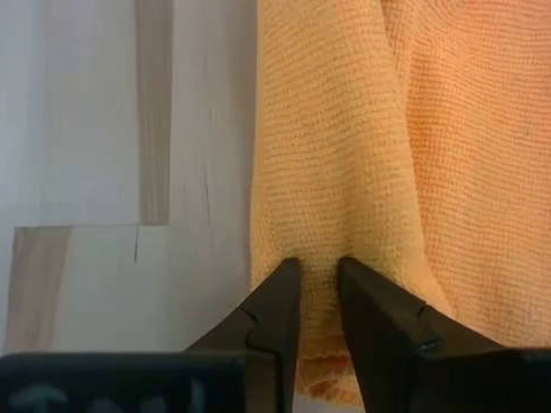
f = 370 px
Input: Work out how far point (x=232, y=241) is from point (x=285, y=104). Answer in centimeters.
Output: 4.2 centimeters
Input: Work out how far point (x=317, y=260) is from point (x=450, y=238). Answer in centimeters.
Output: 4.7 centimeters
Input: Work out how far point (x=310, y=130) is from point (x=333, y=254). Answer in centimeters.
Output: 3.5 centimeters
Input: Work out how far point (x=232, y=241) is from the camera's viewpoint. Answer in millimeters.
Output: 106 millimeters
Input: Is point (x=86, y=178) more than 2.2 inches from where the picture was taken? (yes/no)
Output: Yes
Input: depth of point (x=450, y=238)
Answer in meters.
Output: 0.118 meters
